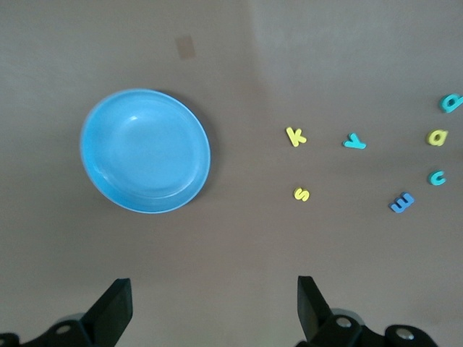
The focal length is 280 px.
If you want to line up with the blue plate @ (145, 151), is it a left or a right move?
left

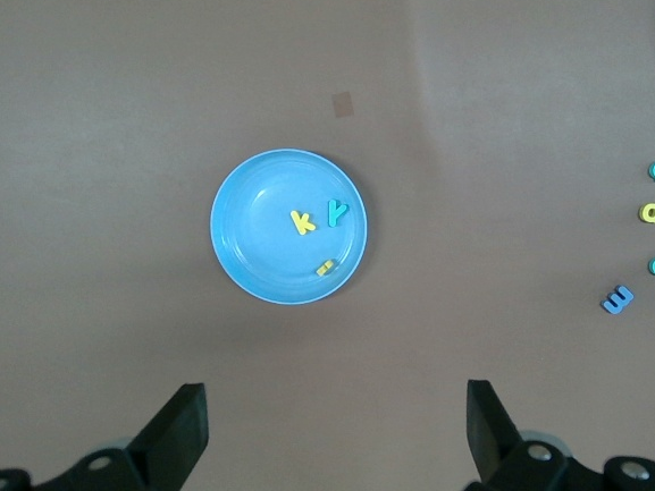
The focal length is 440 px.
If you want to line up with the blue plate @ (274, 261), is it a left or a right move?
left

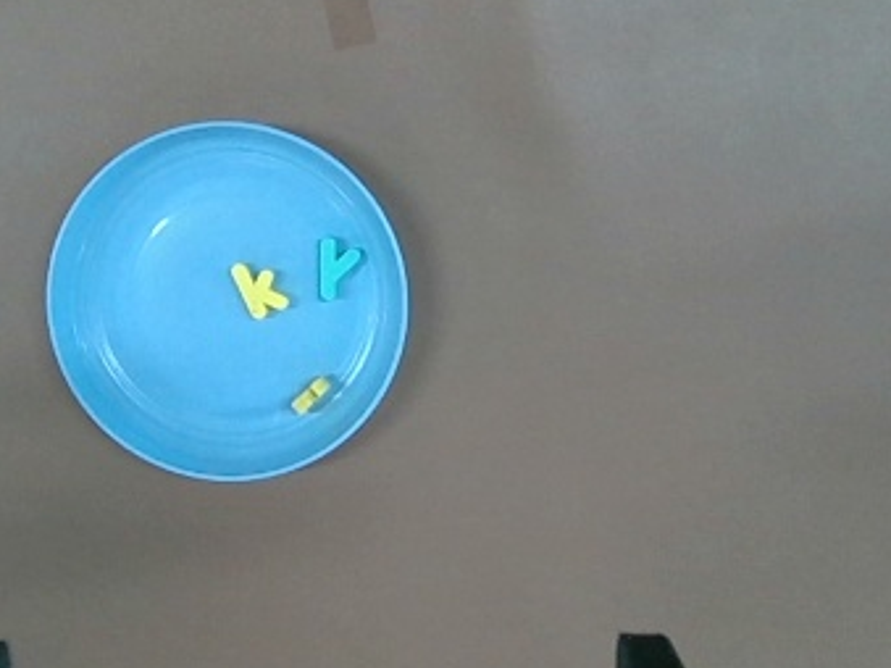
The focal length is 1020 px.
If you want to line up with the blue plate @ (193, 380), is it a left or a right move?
left

